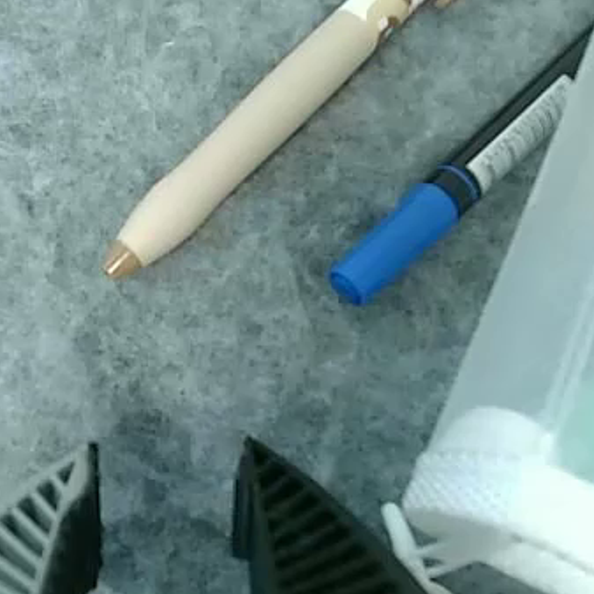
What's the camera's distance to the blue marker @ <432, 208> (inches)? 5.4 inches
